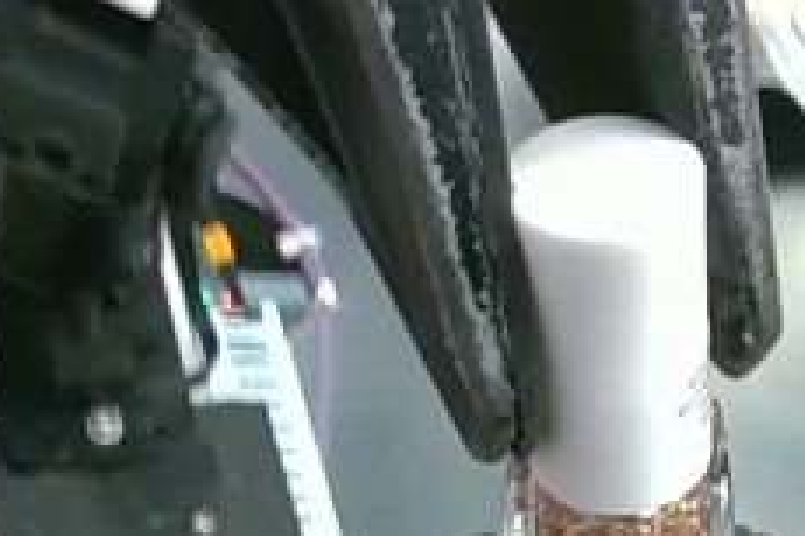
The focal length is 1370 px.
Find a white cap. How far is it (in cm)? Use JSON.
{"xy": [607, 194], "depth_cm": 9.9}
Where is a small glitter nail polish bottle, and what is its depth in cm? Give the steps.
Position in the image: (614, 527)
Opposite edges: (512, 474), (726, 474)
Size in pixels = 726 − 512 = 214 px
True size ≈ 1.8 cm
Depth = focal length × true size ÷ size in pixels = 1370 × 1.8 ÷ 214 = 11.5 cm
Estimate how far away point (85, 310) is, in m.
0.525
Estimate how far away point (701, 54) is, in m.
0.102
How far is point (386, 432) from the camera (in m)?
0.575
